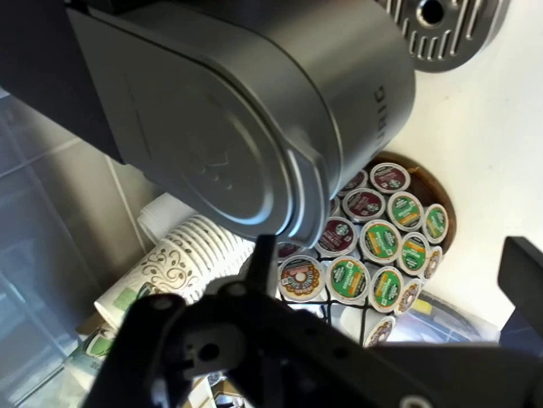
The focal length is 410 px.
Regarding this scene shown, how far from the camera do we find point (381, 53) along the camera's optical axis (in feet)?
0.767

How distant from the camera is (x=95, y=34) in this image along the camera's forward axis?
9.46 inches

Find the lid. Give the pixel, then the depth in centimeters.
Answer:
[198, 142], 22.9 centimeters

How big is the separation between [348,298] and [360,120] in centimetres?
24.6

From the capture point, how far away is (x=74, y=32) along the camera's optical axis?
255 mm

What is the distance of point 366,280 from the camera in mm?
430

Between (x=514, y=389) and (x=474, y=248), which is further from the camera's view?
(x=474, y=248)

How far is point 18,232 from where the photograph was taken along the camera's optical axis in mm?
619

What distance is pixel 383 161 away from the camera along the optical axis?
543mm

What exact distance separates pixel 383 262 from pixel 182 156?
277 mm

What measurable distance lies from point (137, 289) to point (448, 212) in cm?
40.6

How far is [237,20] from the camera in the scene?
0.712ft

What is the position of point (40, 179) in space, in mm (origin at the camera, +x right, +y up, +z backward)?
(-318, 33, -609)

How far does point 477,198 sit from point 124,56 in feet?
1.433

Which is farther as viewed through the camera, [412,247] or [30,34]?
[412,247]

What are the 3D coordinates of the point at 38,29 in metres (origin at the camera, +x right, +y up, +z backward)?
(-0.151, 0.114, -0.287)

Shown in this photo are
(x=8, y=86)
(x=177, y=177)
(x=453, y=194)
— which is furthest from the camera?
(x=453, y=194)

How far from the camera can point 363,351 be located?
84mm
